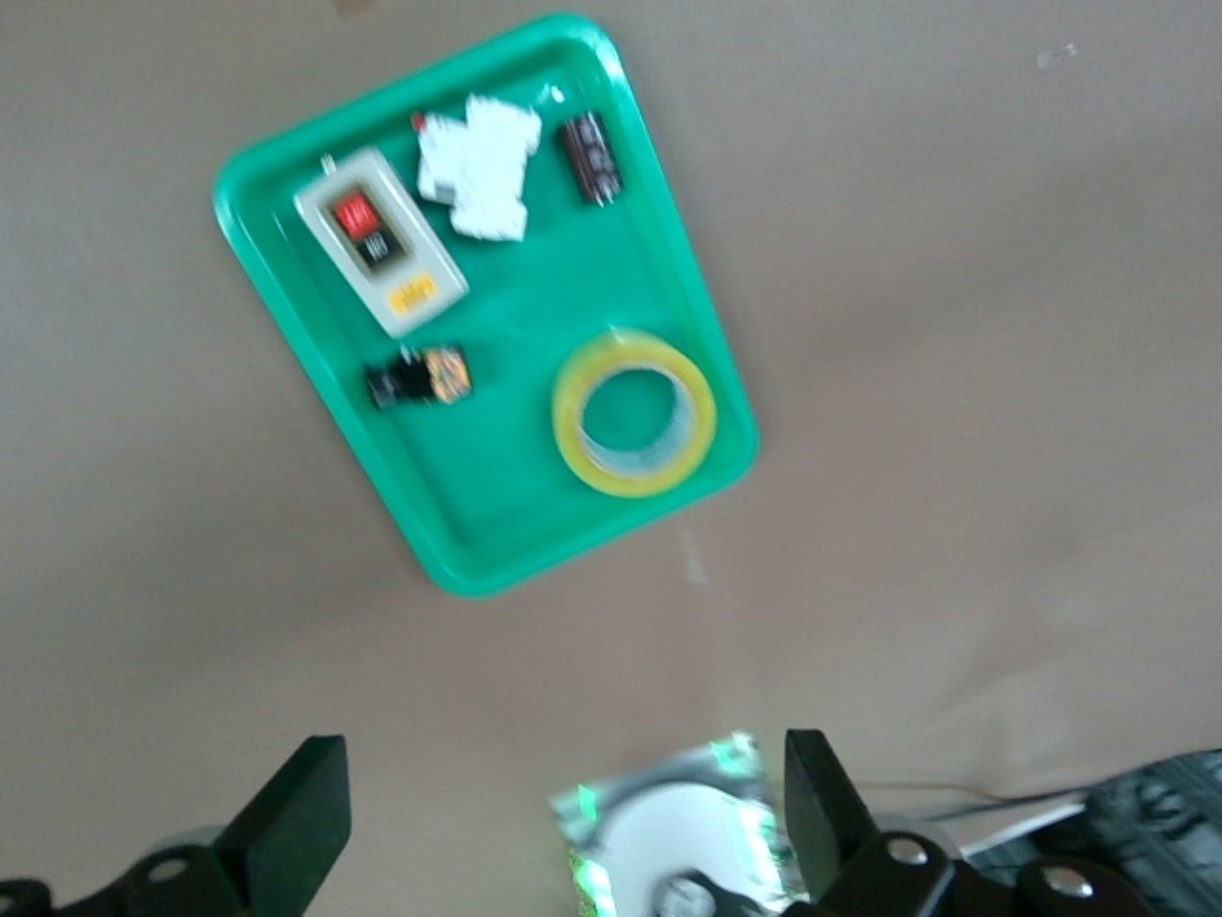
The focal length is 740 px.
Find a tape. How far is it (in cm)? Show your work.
Location: (621, 472)
Edges: (572, 355), (691, 474)
Apparent size = sqrt((691 - 572)^2 + (474 - 355)^2) = 168 px
Actual size ≈ 11.8 cm
Depth = focal length * actual size / apparent size = 740 * 11.8 / 168 = 52.0 cm
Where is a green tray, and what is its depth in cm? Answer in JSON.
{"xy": [472, 478], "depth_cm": 54.6}
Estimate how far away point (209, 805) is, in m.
0.600
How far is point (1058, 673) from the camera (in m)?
0.713
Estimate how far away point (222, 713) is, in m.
0.575
